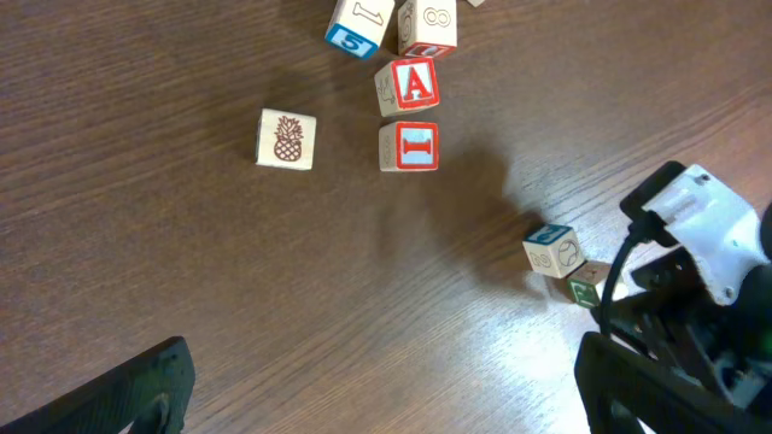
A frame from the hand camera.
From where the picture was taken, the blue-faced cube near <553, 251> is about 29.5 centimetres away.
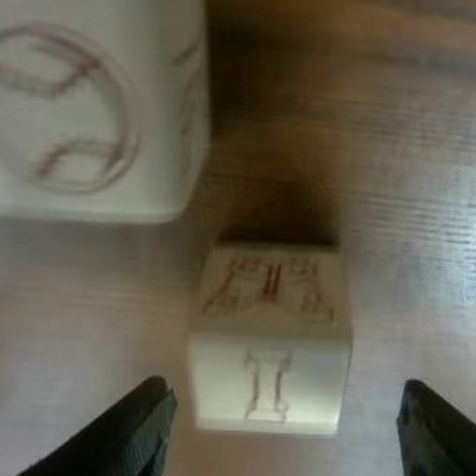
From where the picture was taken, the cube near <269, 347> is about 8.1 centimetres away.
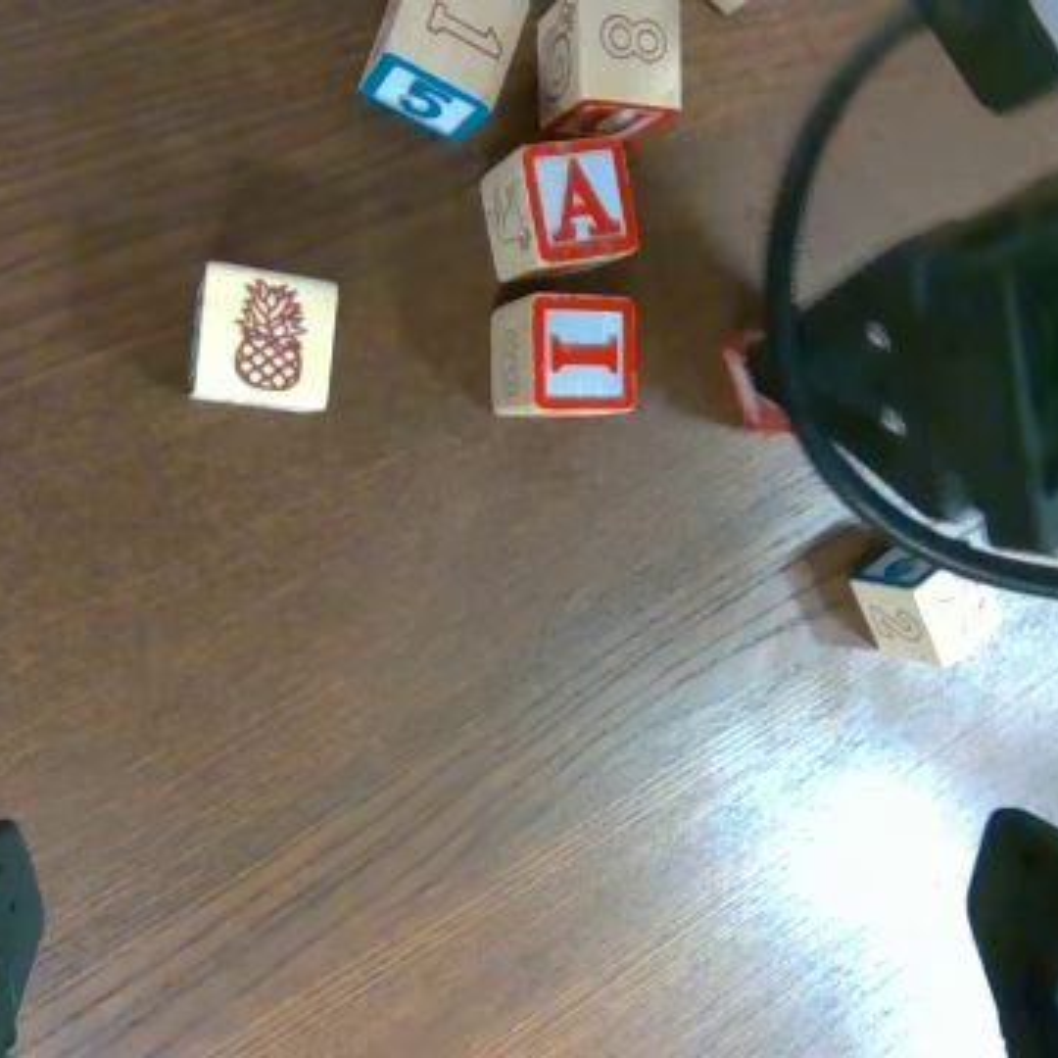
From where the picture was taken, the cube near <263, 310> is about 22.1 centimetres away.
